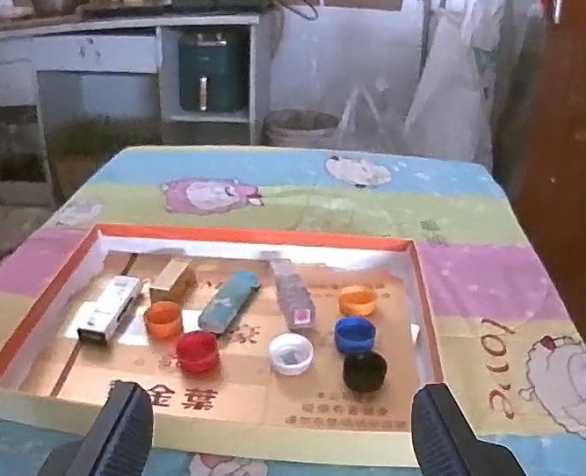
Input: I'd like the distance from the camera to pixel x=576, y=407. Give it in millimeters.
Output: Roughly 340 mm
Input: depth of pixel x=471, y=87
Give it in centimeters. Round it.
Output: Roughly 146 cm
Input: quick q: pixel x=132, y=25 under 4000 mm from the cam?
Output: Yep
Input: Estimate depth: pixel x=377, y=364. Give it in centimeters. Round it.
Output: Roughly 36 cm
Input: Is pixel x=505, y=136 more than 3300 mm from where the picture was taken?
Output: Nope
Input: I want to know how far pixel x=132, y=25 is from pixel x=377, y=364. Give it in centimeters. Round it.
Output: Roughly 163 cm
